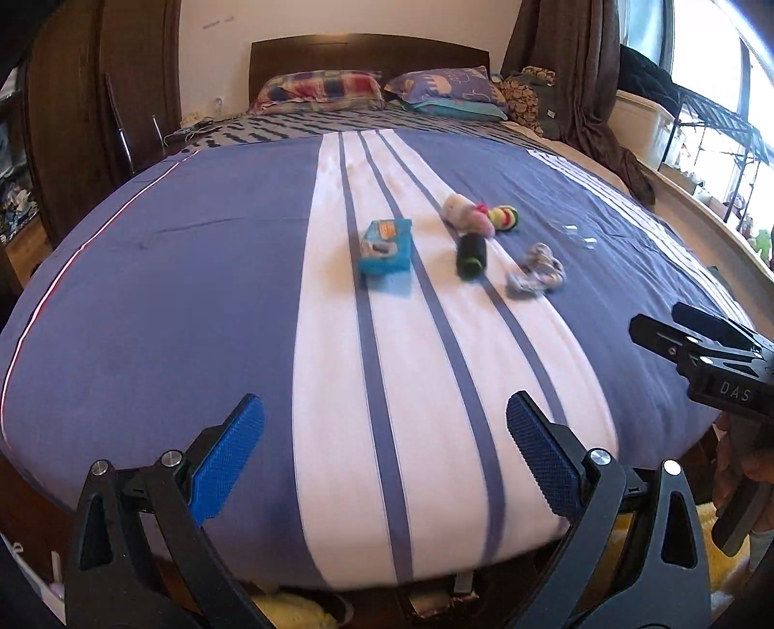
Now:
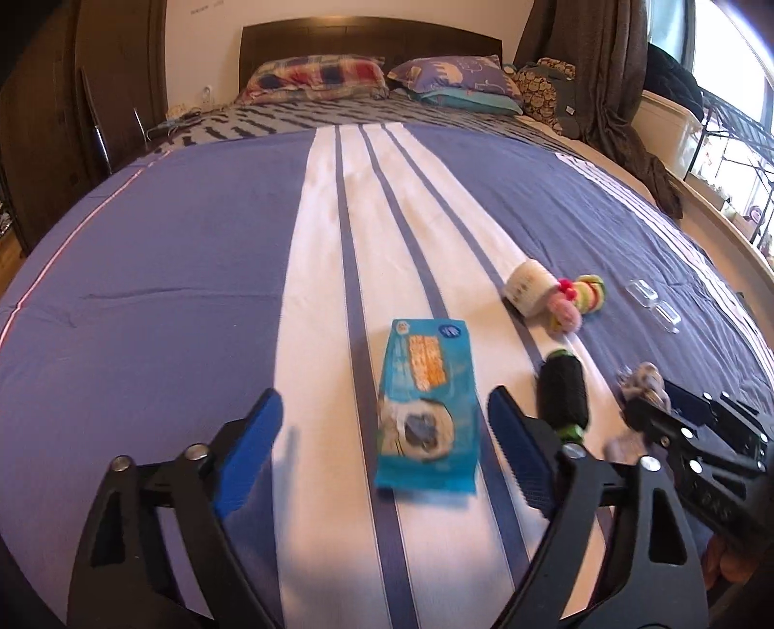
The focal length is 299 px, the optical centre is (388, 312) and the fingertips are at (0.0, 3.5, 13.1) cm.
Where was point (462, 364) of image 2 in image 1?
[405, 229]
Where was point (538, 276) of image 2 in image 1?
[459, 201]
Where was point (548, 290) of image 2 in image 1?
[466, 207]
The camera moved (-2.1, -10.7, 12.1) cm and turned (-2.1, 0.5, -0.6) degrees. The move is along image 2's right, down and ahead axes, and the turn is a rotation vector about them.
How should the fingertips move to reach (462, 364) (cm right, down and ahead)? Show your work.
Same point in image 1: (405, 229)
Lens distortion: small
Corrected for the turn = (405, 229) rotated by (2.1, -0.5, 0.6) degrees = (403, 217)
Parallax in y = 217 - 364 = -147 px
Pixels from centre = 217 - 312 = -95 px
Depth = (focal length × move down - pixels from centre × move ahead) / parallax = (299 × (-10.7) - (-95) × 12.1) / (-147) = (-3199.3 - (-1149.5)) / (-147) = -2049.8 / (-147) = 13.9 cm
Right of the camera ≈ 3.6 cm
Down from the camera ≈ 2.5 cm
Offset = (right, down, depth) - fingertips = (3.6, 2.5, 13.9) - (0.0, 3.5, 13.1) = (3.6, -1.0, 0.8) cm
Is that point where the fingertips would close? maybe
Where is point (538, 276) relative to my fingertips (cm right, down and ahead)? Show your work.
Same point in image 1: (459, 201)
Lens distortion: too large to triangulate
Depth ≈ 17.5 cm
Right of the camera ≈ 9.7 cm
Down from the camera ≈ -2.3 cm
Offset = (right, down, depth) - fingertips = (9.7, -2.3, 17.5) - (0.0, 3.5, 13.1) = (9.7, -5.8, 4.4) cm
Is that point where the fingertips would close? no
